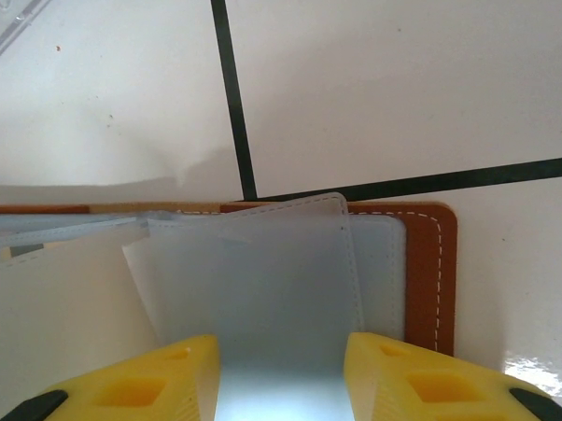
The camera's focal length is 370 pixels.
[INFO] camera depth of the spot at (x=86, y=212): 117 mm.
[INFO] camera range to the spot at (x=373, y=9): 84 mm.
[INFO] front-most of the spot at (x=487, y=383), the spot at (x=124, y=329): The spot at (x=487, y=383).
